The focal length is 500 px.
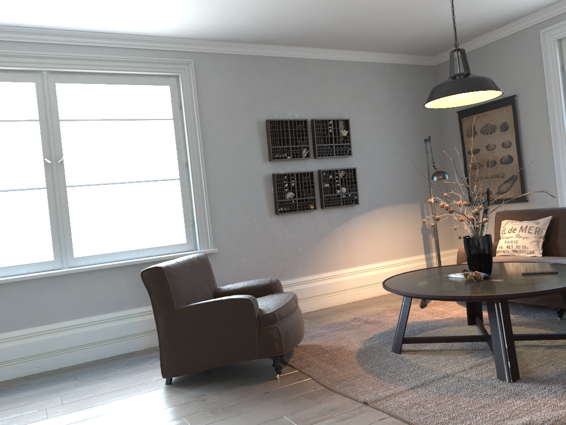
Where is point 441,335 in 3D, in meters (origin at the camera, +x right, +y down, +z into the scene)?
(1.17, 0.91, 3.70)

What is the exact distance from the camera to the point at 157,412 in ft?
9.35

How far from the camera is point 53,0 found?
357 cm

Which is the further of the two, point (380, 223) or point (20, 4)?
point (380, 223)

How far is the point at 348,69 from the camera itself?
558 centimetres

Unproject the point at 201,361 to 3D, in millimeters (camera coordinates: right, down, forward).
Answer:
(-521, 958, 3223)

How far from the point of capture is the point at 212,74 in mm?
4804

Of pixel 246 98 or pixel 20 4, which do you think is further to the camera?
pixel 246 98

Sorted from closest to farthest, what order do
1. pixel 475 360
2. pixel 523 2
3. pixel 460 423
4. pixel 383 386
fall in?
pixel 460 423 < pixel 383 386 < pixel 475 360 < pixel 523 2

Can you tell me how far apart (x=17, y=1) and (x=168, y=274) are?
2.22m

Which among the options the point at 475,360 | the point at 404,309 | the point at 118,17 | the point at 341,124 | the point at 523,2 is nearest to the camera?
the point at 475,360

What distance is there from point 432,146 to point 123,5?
3932 millimetres

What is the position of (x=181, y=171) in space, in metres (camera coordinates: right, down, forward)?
(-0.95, -0.39, 4.65)

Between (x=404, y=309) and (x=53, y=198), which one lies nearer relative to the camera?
(x=404, y=309)

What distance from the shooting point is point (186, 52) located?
15.4 ft

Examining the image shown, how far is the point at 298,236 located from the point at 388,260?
121cm

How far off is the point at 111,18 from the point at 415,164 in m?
3.71

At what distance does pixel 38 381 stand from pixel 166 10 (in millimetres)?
2995

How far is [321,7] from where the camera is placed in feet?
13.8

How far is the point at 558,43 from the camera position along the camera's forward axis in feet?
15.9

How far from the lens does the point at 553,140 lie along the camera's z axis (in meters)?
4.92

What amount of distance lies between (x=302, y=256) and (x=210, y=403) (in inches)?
96.3

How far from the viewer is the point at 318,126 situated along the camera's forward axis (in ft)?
17.3
